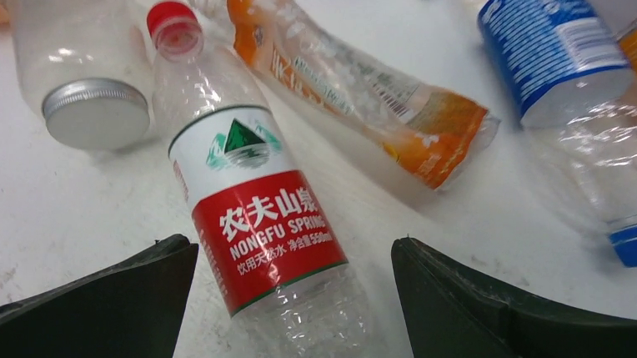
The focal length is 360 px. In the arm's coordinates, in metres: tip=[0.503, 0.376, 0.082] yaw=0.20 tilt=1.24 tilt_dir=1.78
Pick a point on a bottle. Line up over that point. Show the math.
Bottle: at (293, 295)
Going straight down, the gripper lands at: (293, 246)
Error right in the picture ≈ 0.000 m
Error up in the picture ≈ -0.020 m
Picture right, in the arm's axes = (cos(yaw), sin(yaw)) = (cos(0.20), sin(0.20)) = (0.980, 0.199)
Picture up, in the arm's axes = (-sin(yaw), cos(yaw)) = (-0.199, 0.980)
Move = error right * picture right + error up * picture up = 0.000 * (0.980, 0.199) + (-0.020) * (-0.199, 0.980) = (0.004, -0.020) m
Target = tip + move = (0.503, 0.376) + (0.004, -0.020) = (0.507, 0.356) m
Length of the move = sqrt(0.004^2 + (-0.020)^2) = 0.02040 m
Already lined up (within 0.02 m)? 0.02040 >= 0.02, so no
